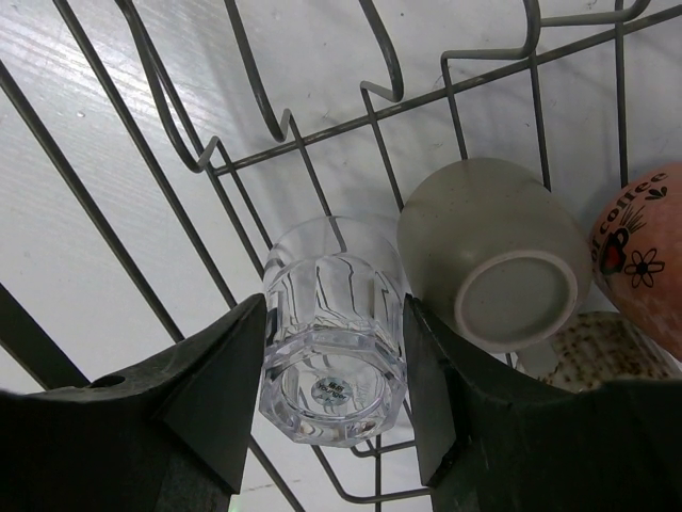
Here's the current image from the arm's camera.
<question>Sweeping your eyes across from the left edge, would the dish rack at <197, 154> be seen before or after the midpoint?
[A] after
[B] before</question>
<answer>[B]</answer>
<question>Was the camera aimed too far right to have the dish rack at <197, 154> centred?
[A] no
[B] yes</question>
<answer>[B]</answer>
